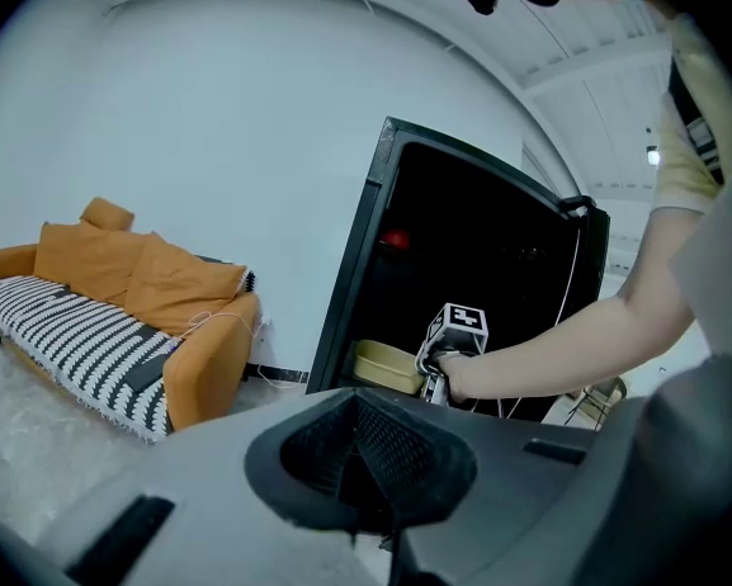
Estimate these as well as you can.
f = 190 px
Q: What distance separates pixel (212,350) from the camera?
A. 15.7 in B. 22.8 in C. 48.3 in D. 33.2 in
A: A. 15.7 in
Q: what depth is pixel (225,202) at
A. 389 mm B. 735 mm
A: B. 735 mm
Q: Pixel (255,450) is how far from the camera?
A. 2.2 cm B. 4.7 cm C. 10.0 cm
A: B. 4.7 cm
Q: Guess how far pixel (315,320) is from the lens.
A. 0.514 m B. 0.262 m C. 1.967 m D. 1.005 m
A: D. 1.005 m
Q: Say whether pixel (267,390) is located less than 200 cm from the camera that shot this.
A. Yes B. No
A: A. Yes
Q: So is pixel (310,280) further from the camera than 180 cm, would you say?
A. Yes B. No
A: B. No
